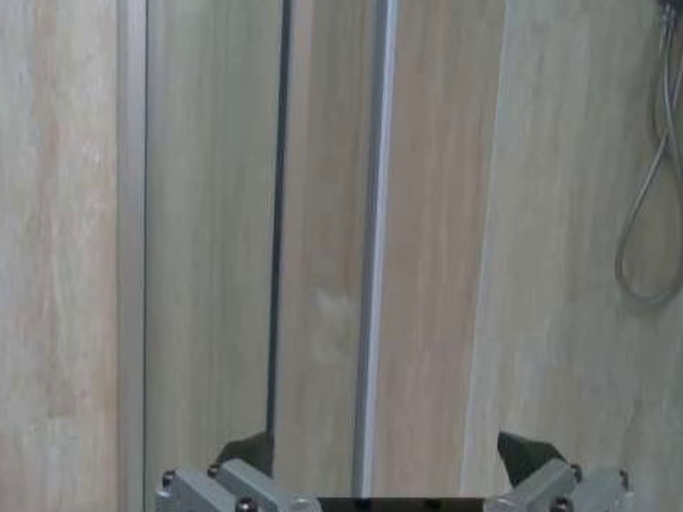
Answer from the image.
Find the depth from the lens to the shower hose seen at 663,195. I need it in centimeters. Around 88.1 cm.
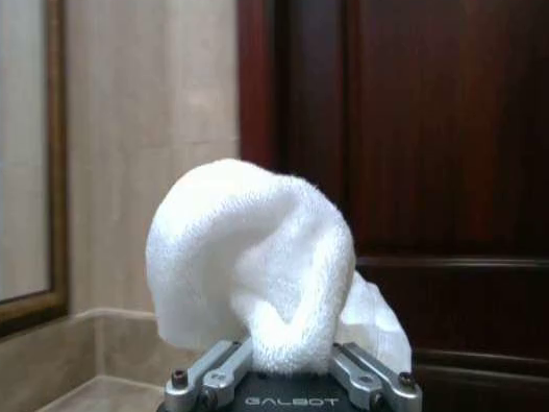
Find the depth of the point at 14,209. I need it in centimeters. Around 89.6 cm.
